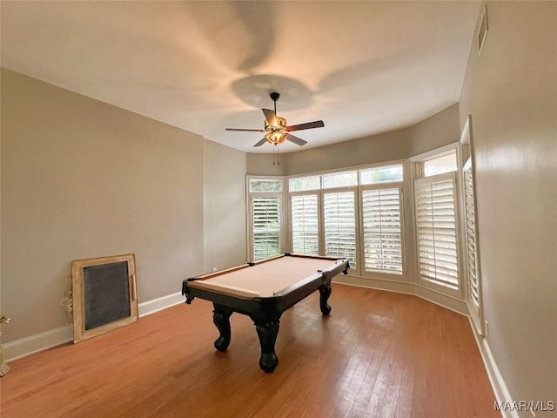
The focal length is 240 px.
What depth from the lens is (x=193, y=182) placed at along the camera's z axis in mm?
4488

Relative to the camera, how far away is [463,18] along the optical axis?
195cm

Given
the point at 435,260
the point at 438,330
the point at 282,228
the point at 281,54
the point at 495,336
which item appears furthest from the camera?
the point at 282,228

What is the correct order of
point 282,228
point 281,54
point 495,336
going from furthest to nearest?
point 282,228
point 281,54
point 495,336

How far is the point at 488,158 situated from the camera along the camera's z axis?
1901 millimetres

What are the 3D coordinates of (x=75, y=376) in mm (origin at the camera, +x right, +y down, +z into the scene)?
(-1884, 1553, 2230)

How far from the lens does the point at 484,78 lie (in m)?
1.90

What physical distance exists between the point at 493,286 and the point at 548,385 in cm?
106

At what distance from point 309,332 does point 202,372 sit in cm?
132

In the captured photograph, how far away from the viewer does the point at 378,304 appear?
3.84m

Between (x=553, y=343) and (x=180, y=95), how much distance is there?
380 cm

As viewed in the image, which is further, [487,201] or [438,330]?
[438,330]

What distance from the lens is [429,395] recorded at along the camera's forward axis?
188 cm

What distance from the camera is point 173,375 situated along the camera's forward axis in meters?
2.21

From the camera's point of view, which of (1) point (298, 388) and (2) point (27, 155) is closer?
(1) point (298, 388)

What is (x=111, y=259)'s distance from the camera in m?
3.29

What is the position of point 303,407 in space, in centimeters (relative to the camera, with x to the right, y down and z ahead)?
(19, 148, 180)

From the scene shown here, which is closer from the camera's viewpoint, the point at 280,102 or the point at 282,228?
the point at 280,102

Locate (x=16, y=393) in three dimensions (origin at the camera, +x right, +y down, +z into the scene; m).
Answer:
(-2.20, 1.55, 2.02)

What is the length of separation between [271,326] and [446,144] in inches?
140

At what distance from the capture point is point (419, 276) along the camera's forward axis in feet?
13.7

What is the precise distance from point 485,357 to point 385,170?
3255 mm

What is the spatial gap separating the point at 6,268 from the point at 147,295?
5.30ft
